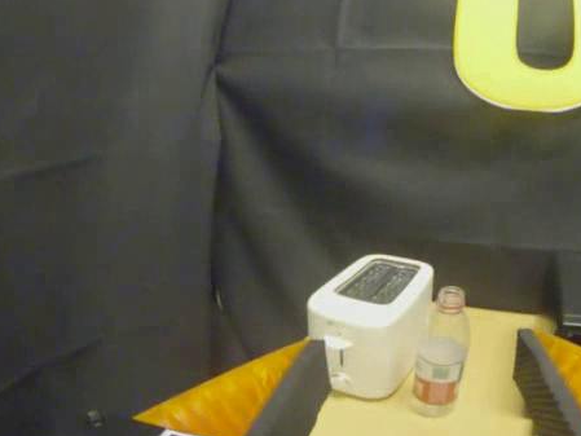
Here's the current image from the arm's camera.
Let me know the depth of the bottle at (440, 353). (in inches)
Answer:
about 17.8 inches
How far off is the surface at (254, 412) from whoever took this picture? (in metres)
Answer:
about 0.110 metres
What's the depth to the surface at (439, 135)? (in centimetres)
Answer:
about 70.6 centimetres
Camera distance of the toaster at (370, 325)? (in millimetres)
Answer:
about 497 millimetres
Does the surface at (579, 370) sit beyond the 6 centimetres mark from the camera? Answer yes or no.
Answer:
yes
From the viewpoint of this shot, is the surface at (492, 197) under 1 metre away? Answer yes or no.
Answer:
yes
